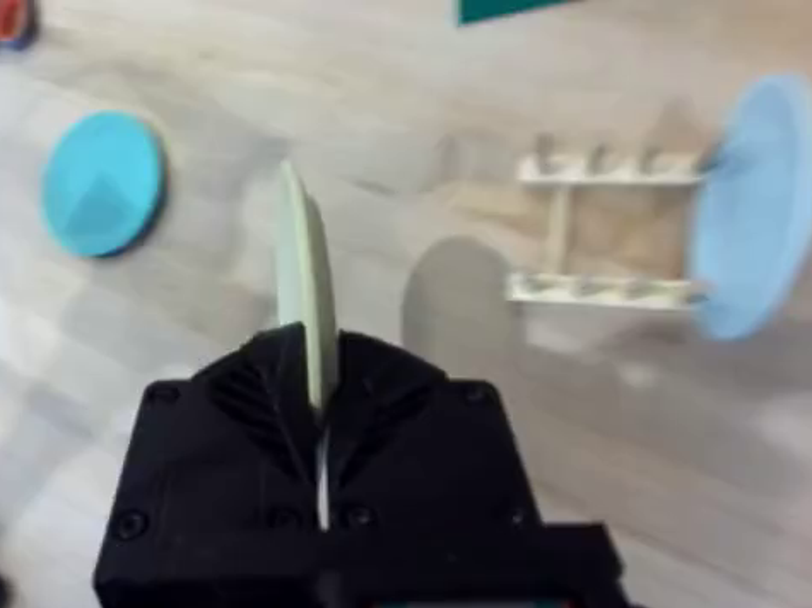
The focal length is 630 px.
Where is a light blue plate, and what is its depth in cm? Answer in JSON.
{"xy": [758, 205], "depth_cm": 26.0}
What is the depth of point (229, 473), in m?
0.128
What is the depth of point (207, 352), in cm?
44.7
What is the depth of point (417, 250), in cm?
39.6
